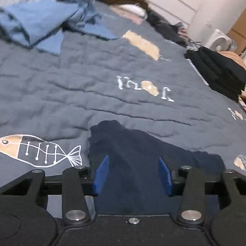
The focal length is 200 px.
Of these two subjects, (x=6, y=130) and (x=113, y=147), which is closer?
(x=6, y=130)

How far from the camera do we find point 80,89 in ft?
1.294

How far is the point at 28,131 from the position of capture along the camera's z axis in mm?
264

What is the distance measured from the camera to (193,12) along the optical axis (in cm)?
162.7

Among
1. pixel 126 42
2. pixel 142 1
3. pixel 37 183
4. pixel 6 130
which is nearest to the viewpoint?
pixel 37 183

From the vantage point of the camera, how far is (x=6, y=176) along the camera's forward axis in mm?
202

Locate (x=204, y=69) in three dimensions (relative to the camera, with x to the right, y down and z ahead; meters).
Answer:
(0.425, -0.279, 0.947)

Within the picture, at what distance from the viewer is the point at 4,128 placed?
9.60 inches

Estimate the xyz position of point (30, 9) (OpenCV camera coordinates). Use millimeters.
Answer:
(-247, -287, 410)

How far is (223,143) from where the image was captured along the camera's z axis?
1.751 feet

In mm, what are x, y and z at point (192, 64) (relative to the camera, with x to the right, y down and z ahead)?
(385, -323, 1022)

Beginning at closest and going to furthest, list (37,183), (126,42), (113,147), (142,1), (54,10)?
(37,183)
(113,147)
(54,10)
(126,42)
(142,1)

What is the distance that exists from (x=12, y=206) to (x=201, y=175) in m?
0.086

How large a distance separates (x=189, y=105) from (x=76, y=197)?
0.590 metres

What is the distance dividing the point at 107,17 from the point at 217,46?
50.04 inches

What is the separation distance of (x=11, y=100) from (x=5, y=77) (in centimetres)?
6.0

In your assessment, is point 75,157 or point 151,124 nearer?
point 75,157

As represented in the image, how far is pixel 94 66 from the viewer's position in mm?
486

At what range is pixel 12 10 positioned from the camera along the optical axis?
0.371 meters

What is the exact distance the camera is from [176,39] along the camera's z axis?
1239mm

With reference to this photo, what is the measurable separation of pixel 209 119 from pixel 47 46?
20.69 inches

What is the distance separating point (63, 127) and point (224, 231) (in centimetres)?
28.5

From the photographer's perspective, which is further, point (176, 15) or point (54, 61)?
point (176, 15)
